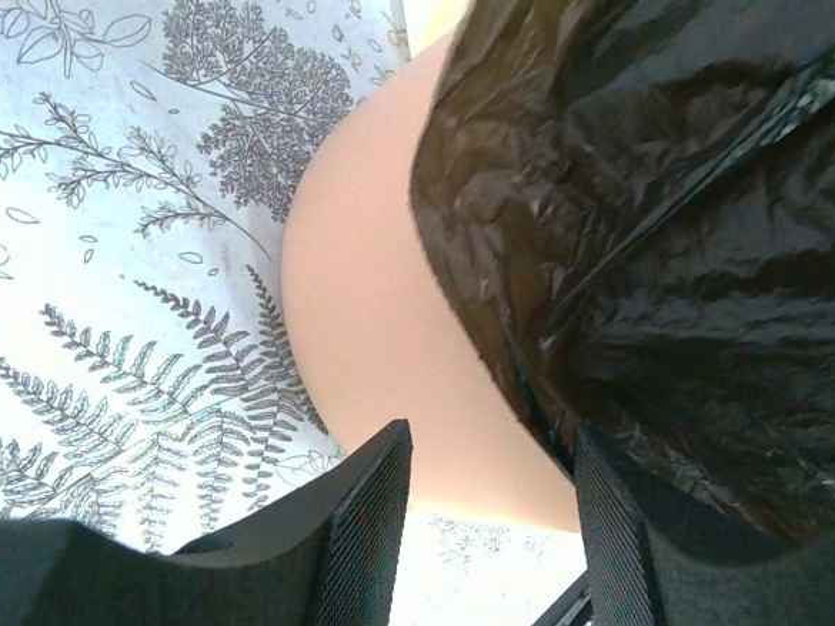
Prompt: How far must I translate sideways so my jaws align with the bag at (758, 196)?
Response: 4.7 centimeters right.

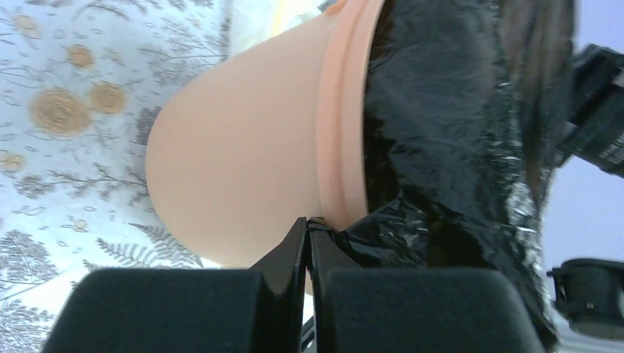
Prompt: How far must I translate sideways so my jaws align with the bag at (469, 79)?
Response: 6.4 centimeters right.

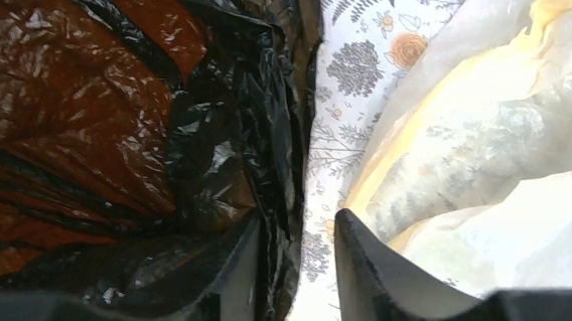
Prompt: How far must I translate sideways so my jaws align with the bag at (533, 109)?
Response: 22.6 centimeters right.

